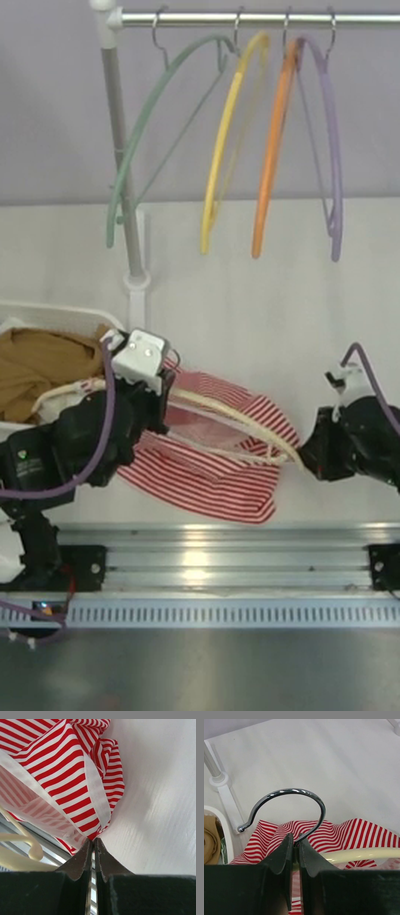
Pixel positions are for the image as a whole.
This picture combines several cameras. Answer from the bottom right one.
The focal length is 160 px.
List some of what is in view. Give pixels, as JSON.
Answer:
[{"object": "hanger", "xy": [366, 854]}, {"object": "metal hook", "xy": [296, 792]}]

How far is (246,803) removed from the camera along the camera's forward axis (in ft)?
1.450

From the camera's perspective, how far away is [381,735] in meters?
0.580

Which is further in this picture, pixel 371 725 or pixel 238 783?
pixel 371 725

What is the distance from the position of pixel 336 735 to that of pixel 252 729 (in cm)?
30.8

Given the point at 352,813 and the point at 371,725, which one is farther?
the point at 371,725

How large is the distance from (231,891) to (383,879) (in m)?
0.030

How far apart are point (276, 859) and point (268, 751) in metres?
0.519

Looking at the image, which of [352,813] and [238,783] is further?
[238,783]

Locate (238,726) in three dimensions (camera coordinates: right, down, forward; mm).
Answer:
(-238, -337, 578)

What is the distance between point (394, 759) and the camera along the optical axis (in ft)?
1.735

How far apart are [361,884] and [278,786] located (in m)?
0.456

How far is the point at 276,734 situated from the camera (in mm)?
572

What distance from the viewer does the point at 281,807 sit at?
1.438ft

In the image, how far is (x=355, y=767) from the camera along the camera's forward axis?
0.509 metres

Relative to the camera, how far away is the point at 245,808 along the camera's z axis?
434 mm

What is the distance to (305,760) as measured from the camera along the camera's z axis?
51.7 centimetres

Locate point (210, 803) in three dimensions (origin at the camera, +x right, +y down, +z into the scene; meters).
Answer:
(-0.259, -0.036, 0.437)
